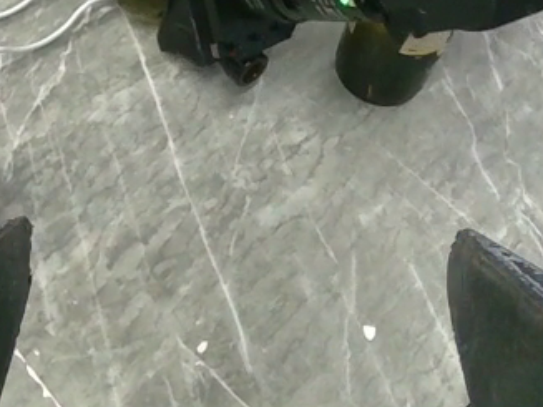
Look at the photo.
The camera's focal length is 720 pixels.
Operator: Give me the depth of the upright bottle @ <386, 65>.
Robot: roughly 20.1 in
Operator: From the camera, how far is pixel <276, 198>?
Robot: roughly 19.6 in
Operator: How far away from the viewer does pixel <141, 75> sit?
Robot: roughly 20.8 in
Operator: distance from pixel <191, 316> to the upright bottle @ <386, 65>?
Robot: roughly 8.7 in
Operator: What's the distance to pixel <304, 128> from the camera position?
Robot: roughly 20.9 in
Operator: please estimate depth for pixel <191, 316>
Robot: roughly 17.7 in
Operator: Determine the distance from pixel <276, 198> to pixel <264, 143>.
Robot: roughly 1.8 in
